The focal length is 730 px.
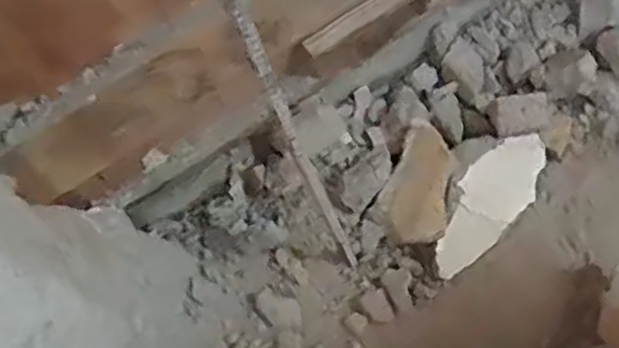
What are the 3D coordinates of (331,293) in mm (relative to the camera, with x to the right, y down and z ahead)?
(23, 117, 718)

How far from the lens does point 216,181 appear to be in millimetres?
787

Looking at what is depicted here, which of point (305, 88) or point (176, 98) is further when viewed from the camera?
point (305, 88)

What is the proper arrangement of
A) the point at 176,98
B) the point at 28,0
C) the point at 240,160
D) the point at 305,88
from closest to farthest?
the point at 28,0, the point at 176,98, the point at 305,88, the point at 240,160

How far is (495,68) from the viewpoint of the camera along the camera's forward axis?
79.9 centimetres

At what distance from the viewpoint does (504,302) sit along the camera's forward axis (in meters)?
0.706

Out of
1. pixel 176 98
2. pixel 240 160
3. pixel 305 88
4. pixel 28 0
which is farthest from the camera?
pixel 240 160

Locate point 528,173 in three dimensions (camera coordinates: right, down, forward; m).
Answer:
(0.230, -0.001, 0.741)

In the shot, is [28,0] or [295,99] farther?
[295,99]

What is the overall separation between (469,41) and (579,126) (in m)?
0.153

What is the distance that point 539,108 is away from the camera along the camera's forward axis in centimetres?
74.1

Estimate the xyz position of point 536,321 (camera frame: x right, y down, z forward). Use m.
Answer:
(0.224, 0.146, 0.696)

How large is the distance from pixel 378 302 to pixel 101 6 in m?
0.377

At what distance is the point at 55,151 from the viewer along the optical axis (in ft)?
1.817

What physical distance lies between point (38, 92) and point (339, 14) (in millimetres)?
243

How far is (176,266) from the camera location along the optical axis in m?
0.707

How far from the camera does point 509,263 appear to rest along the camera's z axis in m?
0.714

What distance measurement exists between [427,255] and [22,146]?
376mm

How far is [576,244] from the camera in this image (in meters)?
0.718

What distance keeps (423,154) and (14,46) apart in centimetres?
37.9

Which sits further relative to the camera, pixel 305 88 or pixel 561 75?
pixel 561 75

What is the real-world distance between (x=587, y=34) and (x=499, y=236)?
237 mm

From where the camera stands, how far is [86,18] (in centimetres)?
49.6
